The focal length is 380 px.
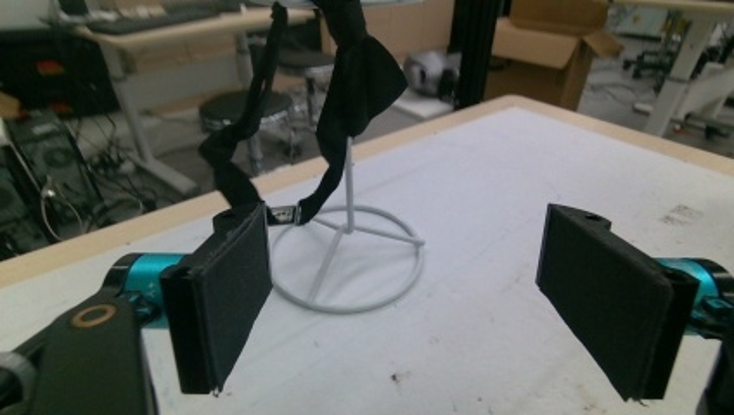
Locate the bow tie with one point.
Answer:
(360, 78)

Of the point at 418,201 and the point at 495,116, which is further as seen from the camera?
the point at 495,116

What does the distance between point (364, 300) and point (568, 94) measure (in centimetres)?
198.4

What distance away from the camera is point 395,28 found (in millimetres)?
2946

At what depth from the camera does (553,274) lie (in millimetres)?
97

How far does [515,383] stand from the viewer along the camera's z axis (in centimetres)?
23.4

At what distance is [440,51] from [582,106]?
4.395ft

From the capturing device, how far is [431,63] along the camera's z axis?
238.5 centimetres

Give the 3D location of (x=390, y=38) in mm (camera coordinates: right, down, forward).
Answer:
(182, -1335, 2962)

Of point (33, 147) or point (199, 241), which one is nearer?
point (199, 241)

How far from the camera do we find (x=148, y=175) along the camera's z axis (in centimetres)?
168.1

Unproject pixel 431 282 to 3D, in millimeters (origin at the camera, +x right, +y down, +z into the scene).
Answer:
(52, 61, 304)

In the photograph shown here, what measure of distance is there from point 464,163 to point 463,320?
0.246 metres

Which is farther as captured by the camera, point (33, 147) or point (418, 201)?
point (33, 147)

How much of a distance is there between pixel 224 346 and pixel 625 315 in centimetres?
7.6

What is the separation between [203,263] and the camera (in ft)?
0.221

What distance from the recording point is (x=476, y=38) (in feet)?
4.779

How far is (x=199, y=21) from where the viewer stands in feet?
4.309
